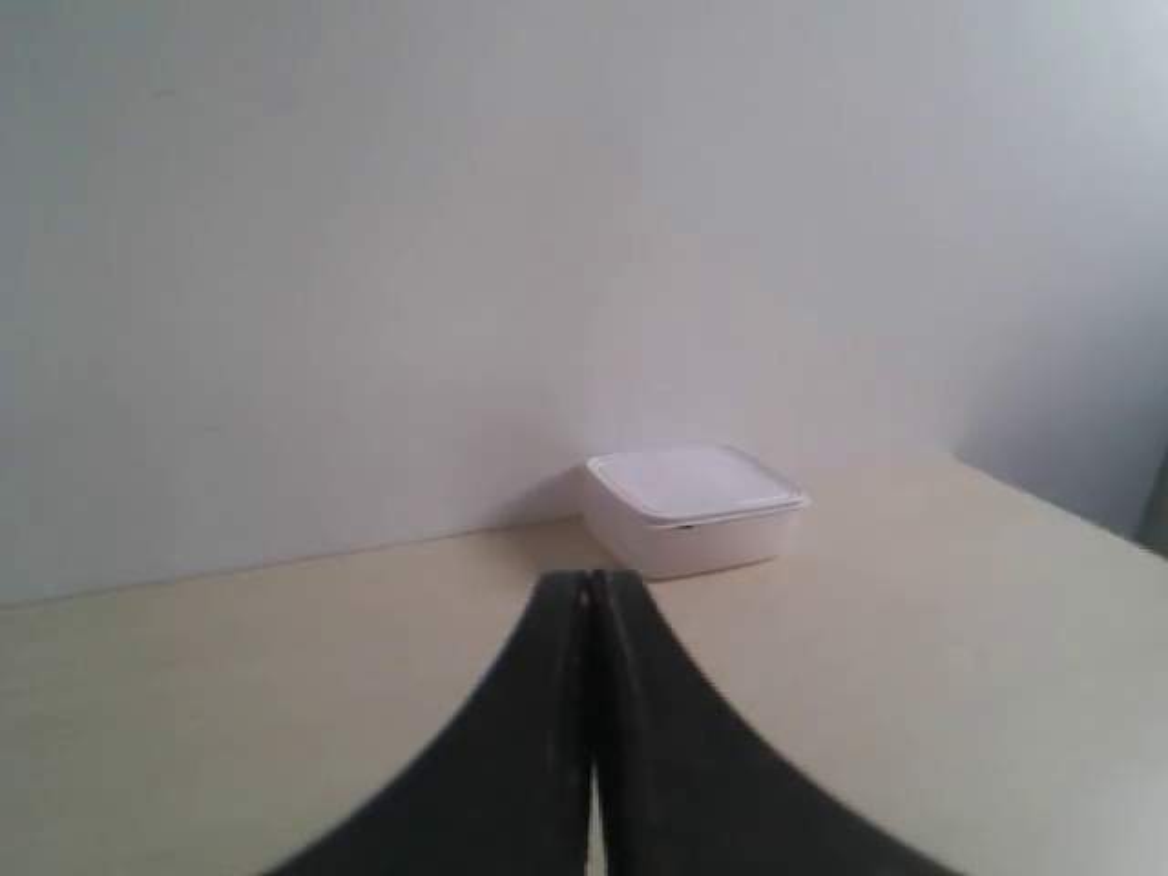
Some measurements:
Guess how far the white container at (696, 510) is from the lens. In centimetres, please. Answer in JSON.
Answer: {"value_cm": 76.1}
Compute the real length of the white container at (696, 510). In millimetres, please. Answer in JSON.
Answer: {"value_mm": 201}
